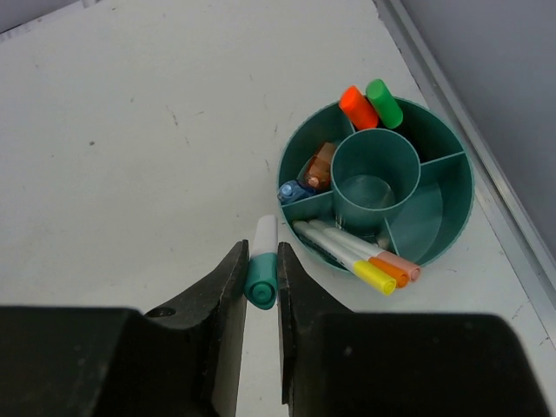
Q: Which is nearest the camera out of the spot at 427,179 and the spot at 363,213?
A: Pretty sure it's the spot at 363,213.
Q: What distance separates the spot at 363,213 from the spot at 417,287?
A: It's about 135 mm.
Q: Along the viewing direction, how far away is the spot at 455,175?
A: 276 mm or so.
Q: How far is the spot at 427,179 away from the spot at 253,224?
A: Close to 178 mm.
